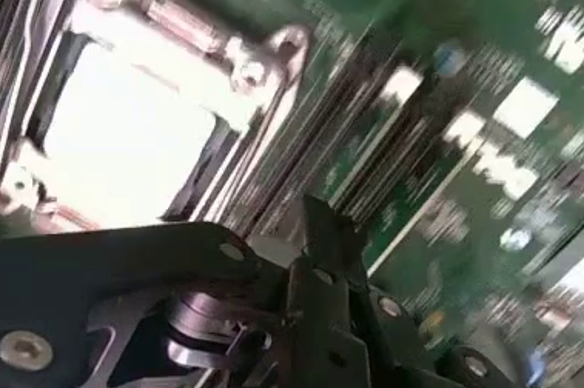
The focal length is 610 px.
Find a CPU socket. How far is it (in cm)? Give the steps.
Position in the image: (147, 110)
Endpoints: (24, 40), (254, 173)
Apparent size = sqrt((254 - 24)^2 + (173 - 40)^2) = 266 px
Physical size ≈ 7.7 cm
Depth = focal length * physical size / apparent size = 610 * 7.7 / 266 = 17.7 cm
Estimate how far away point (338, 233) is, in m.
0.157
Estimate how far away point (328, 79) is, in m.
0.177
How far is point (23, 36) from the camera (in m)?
0.177
